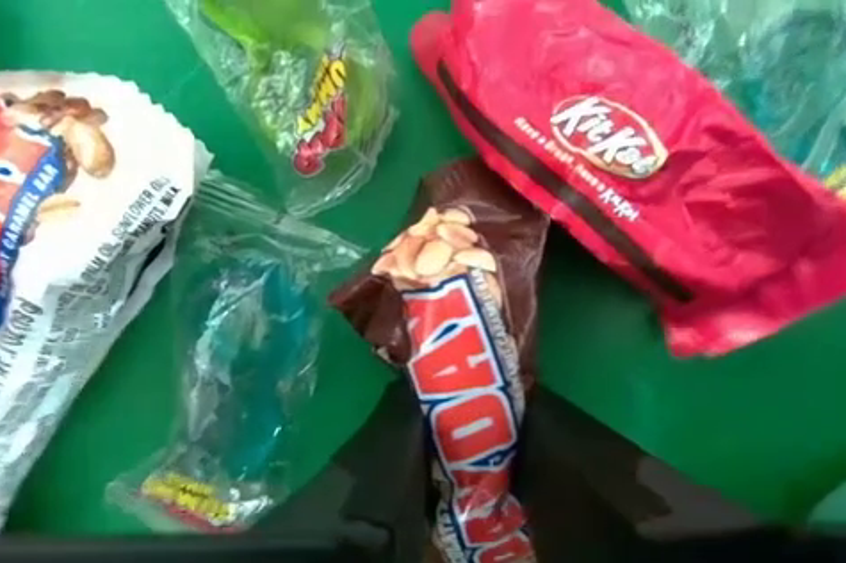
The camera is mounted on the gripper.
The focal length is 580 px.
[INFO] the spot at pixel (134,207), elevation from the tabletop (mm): 22
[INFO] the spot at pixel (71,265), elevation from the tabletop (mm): 24
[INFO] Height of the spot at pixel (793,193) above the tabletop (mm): 25
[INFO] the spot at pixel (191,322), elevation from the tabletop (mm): 0
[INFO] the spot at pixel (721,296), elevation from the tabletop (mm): 17
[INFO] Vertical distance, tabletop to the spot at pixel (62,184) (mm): 24
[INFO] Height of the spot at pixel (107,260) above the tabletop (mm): 22
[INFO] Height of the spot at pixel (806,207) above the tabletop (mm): 25
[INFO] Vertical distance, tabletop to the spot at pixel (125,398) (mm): 0
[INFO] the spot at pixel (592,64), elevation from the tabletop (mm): 21
